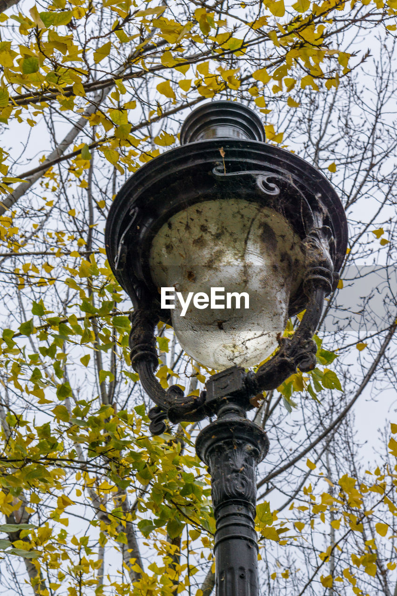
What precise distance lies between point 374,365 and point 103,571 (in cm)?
326

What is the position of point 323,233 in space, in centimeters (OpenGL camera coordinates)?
(46, 24, -227)

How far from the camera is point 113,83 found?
409 cm

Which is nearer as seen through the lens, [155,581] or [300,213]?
[300,213]

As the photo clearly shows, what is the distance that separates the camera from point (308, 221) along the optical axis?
224 cm

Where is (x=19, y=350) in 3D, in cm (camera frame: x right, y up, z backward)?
(-102, -30, -347)

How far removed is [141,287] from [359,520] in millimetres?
2602

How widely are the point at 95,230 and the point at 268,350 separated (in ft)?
16.3

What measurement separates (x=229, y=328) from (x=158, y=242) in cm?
49

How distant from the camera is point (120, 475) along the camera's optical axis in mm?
3510

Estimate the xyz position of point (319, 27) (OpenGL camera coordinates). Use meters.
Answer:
(0.69, 1.54, -3.48)

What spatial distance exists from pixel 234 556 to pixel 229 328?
724 mm

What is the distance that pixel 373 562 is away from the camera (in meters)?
3.84

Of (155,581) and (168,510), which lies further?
(155,581)

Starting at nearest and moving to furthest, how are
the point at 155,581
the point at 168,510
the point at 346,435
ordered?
1. the point at 168,510
2. the point at 155,581
3. the point at 346,435

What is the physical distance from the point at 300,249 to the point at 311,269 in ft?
0.58

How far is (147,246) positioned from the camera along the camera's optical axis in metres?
2.38

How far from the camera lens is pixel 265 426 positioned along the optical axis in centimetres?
607

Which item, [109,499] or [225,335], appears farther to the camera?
[109,499]

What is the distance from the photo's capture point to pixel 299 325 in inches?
79.8

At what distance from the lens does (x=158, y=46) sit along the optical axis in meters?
4.55

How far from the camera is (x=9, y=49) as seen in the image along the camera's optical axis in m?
2.89

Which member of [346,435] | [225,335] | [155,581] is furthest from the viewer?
[346,435]
